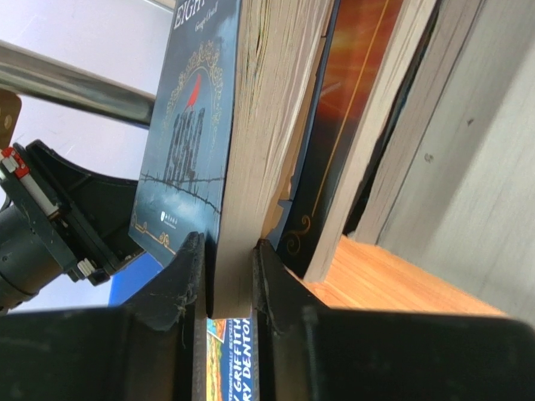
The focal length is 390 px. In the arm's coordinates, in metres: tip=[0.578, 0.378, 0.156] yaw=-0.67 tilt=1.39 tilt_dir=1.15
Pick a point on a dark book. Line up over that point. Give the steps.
Dark book: pixel (341, 98)
Going straight down, the gripper lands at: (416, 283)
Error right in the picture ≈ 0.046 m, ignoring height (the point only appears left of the landing spot because of the viewpoint)
Error up in the picture ≈ 0.050 m
Picture right, in the arm's axes = (cos(yaw), sin(yaw)) = (cos(-0.67), sin(-0.67)) = (0.784, -0.621)
Picture up, in the arm's axes = (-sin(yaw), cos(yaw)) = (0.621, 0.784)
Move = error right · picture right + error up · picture up = 0.046 · (0.784, -0.621) + 0.050 · (0.621, 0.784) = (0.067, 0.011) m
New position = tip + move = (0.578, 0.378) + (0.067, 0.011) = (0.645, 0.389) m
Length of the move = √(0.067² + 0.011²) = 0.068 m
Lined up already (within 0.02 m)? 0.068 ≥ 0.02, so no
